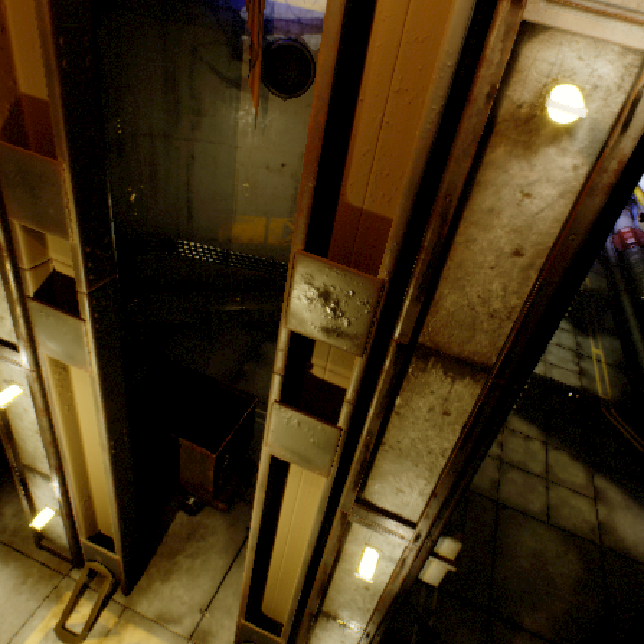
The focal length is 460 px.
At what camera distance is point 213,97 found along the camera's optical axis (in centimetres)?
664

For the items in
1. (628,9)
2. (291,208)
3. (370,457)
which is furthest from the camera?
(291,208)

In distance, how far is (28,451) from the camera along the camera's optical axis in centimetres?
466

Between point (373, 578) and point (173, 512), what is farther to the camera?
point (173, 512)

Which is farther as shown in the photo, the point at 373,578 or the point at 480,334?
the point at 373,578

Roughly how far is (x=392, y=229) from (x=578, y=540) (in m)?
6.69

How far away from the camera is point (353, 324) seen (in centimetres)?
225

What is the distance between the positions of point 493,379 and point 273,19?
20.2ft

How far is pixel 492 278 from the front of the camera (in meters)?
1.93

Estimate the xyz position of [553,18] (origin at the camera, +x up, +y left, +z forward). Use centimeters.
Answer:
(97, -74, 129)

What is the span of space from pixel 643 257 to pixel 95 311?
14.7 metres

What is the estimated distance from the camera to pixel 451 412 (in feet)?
8.00

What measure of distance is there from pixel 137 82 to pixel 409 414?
618 centimetres

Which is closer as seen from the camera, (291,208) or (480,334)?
(480,334)

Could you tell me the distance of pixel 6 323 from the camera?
3617mm

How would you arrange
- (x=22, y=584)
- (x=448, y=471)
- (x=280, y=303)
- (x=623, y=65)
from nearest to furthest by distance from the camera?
(x=623, y=65), (x=448, y=471), (x=22, y=584), (x=280, y=303)

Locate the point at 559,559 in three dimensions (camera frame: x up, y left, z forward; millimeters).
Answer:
(-3171, -3243, 6314)

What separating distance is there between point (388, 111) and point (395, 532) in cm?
258

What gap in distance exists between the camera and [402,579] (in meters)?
3.37

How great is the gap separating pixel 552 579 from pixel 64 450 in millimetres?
5909

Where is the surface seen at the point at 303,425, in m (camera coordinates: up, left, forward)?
(-0.59, 0.09, 2.81)

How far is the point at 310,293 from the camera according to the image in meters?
2.24

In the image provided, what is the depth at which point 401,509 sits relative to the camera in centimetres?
305
